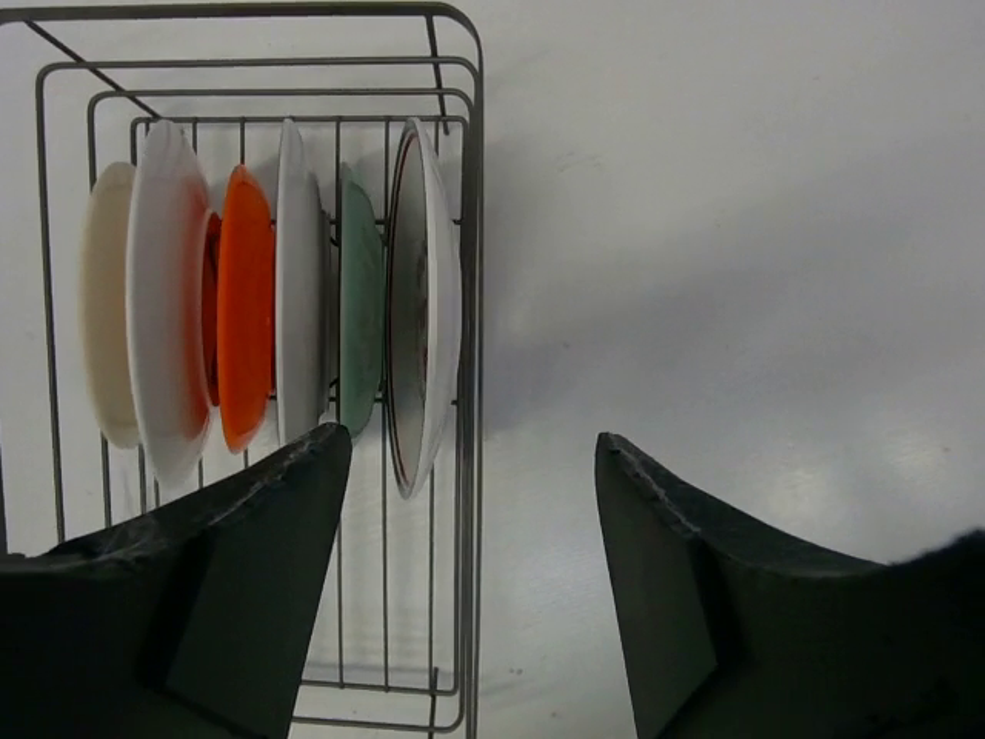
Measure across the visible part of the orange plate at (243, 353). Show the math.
Actual size ≈ 13.6 cm
Opposite edges: (245, 168), (245, 445)
Apparent size = 445 − 168 = 277 px
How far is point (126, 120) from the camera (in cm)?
38.9
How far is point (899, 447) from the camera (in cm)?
37.3
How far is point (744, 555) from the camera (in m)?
0.073
